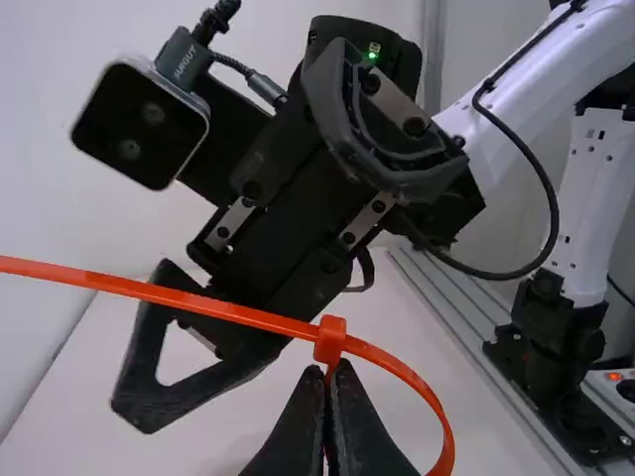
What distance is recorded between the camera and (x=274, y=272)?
0.18m

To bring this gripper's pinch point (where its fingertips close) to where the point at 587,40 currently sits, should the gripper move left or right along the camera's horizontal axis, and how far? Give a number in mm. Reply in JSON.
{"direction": "right", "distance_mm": 190}

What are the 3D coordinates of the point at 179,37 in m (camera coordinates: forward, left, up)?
(0.153, 0.059, 0.082)

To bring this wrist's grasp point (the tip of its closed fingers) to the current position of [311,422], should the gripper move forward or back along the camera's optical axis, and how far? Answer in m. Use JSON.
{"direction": "back", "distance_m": 0.030}

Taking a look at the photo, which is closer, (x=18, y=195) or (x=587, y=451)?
(x=587, y=451)

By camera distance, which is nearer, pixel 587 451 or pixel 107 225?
pixel 587 451

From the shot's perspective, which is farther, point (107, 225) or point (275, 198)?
point (107, 225)

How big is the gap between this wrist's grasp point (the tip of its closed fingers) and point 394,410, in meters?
0.48

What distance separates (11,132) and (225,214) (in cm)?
71.7

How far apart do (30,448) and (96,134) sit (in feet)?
1.83

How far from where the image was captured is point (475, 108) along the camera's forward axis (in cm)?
27.6

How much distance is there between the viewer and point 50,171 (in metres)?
0.77

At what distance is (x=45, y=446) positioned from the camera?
1.647 ft

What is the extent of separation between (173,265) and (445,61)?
32.50 inches

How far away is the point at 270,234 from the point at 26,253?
2.256 ft

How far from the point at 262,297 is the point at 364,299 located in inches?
24.38

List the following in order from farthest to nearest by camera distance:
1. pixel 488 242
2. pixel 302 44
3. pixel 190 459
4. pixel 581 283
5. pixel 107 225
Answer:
pixel 488 242, pixel 107 225, pixel 302 44, pixel 190 459, pixel 581 283

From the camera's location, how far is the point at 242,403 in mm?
552

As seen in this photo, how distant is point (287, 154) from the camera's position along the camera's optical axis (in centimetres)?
15.7

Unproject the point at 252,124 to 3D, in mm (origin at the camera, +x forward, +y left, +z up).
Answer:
(173, 33, 52)

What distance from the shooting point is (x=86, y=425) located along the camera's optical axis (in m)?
0.53

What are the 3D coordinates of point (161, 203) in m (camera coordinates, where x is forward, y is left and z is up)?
(0.871, 0.372, 0.086)

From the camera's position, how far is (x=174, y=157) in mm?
160

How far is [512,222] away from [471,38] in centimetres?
51.2

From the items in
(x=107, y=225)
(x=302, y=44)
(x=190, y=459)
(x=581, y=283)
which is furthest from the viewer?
(x=107, y=225)

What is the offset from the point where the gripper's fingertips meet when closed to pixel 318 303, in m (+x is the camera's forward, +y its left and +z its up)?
(0.079, 0.004, 0.007)

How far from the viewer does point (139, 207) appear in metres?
0.86
